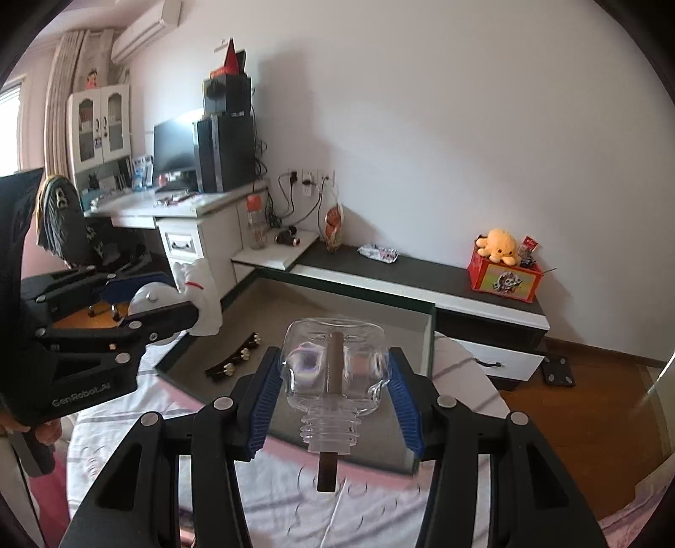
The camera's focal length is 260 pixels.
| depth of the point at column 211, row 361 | 11.8in. |
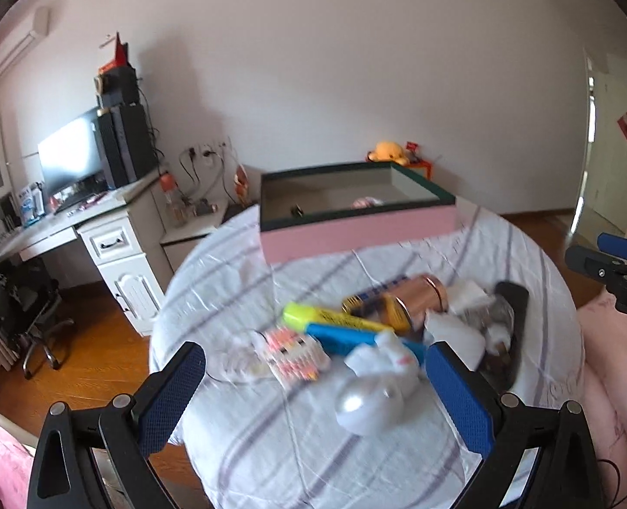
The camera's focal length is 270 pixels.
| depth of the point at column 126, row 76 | 31.3in. |
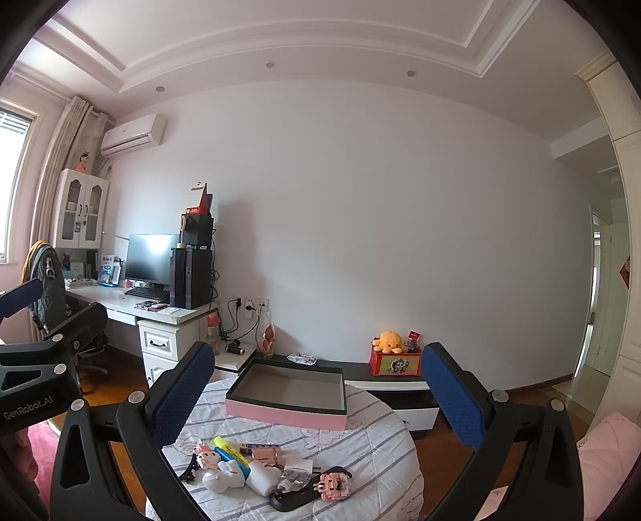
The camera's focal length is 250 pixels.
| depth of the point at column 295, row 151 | 63.4in. |
